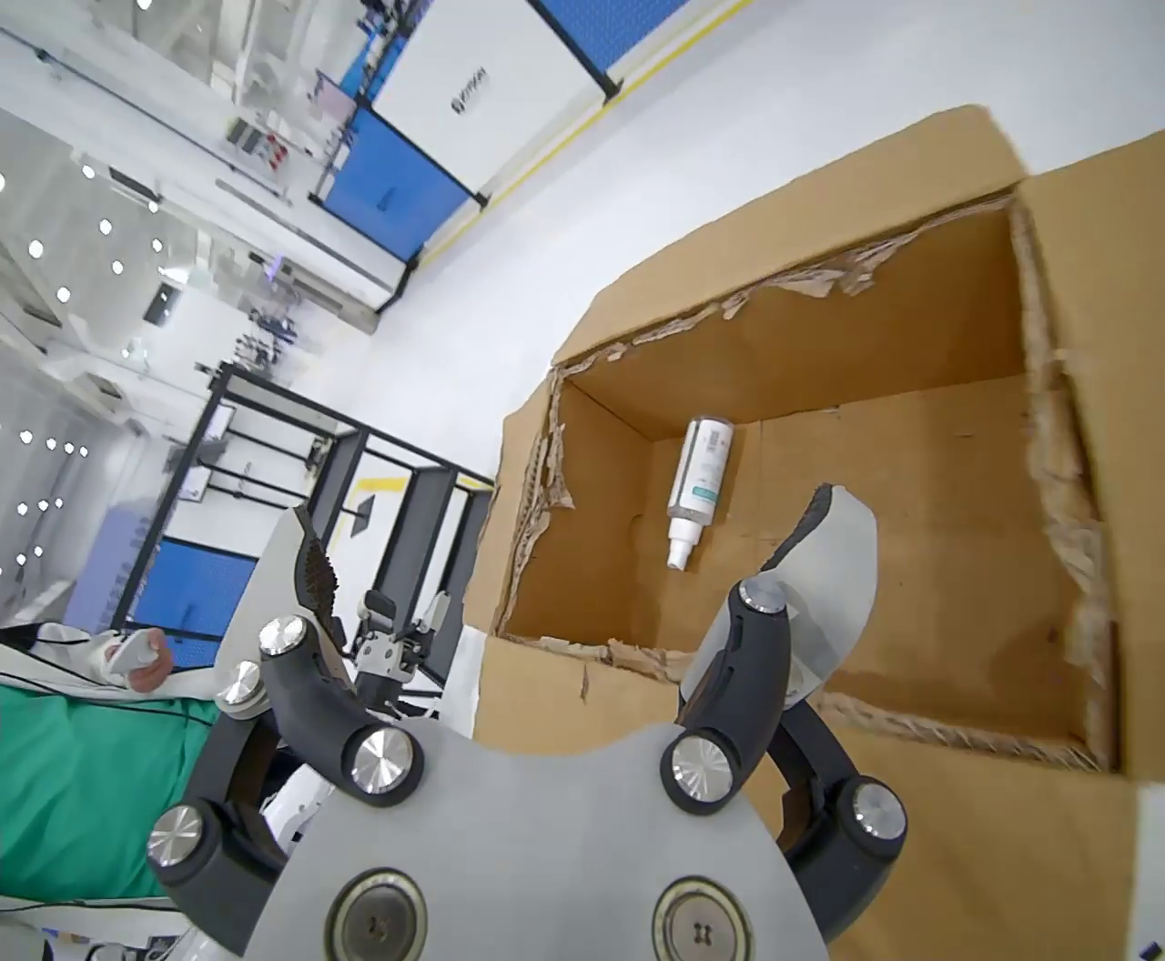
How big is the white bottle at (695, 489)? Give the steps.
Physical size ≈ 14.0 cm
Opposite edges: (674, 569), (714, 418)
Size in the image = √((714 − 674)² + (569 − 418)²) = 156 px
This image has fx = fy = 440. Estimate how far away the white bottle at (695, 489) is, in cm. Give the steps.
Depth = focal length × physical size ÷ size in the image = 440 × 14.0 ÷ 156 = 39.5 cm
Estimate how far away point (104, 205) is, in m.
4.006
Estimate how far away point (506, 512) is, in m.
0.373
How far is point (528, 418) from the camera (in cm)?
40.1
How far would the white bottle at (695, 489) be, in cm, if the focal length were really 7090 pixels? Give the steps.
Depth = focal length × physical size ÷ size in the image = 7090 × 14.0 ÷ 156 = 636.3 cm
